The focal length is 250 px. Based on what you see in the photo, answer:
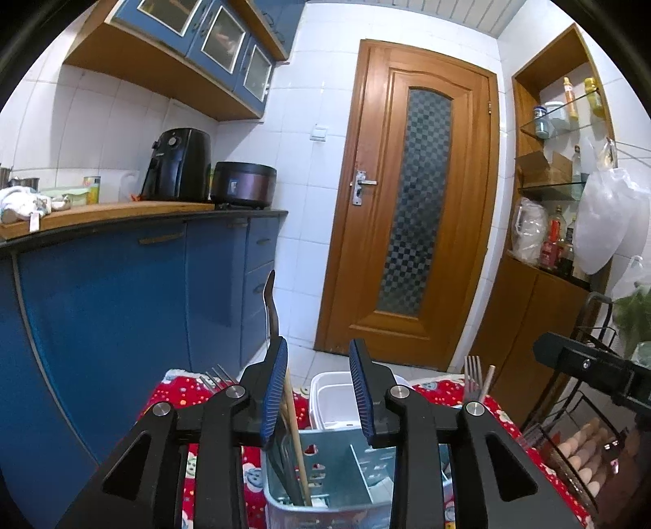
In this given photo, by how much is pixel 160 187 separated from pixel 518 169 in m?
1.599

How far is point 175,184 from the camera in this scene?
2.276 ft

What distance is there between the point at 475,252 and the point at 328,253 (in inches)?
32.36

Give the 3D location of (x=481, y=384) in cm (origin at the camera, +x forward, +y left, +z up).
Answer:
(17.9, -14.6, -9.6)

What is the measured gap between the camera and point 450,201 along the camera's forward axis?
114.8 cm

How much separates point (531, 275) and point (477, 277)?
1.459 ft

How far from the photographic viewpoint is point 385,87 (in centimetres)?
103.0

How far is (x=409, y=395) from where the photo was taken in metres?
0.074

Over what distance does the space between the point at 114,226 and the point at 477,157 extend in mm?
1529

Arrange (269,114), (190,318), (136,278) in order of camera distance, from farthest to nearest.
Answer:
(269,114) → (190,318) → (136,278)

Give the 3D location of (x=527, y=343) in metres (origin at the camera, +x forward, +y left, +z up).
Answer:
(0.717, -0.814, -0.255)

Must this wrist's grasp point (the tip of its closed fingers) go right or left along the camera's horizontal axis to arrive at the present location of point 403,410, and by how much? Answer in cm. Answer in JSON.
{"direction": "right", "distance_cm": 2.6}

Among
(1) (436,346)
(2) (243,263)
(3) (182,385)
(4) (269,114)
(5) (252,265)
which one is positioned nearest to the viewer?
(3) (182,385)

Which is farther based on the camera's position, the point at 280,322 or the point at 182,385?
the point at 280,322

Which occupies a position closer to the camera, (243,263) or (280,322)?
(243,263)

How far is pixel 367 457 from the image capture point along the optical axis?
6.64 inches

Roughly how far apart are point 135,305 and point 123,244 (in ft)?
0.465

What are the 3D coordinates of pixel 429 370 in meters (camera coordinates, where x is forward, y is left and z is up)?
(1.395, -0.678, -0.569)

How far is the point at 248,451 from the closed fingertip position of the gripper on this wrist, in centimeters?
22.1

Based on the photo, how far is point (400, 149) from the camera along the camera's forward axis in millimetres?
1121

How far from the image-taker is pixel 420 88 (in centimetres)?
100.0

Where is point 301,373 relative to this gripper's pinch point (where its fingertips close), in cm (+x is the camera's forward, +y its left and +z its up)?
(112.6, 9.8, -46.4)

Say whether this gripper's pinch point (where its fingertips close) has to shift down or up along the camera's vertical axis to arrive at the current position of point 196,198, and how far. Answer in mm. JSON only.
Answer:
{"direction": "up", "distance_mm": 326}

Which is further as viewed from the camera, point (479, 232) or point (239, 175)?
point (479, 232)

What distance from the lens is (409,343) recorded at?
1.370 meters

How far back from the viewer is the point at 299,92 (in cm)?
112.6

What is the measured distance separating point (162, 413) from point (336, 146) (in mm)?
1353
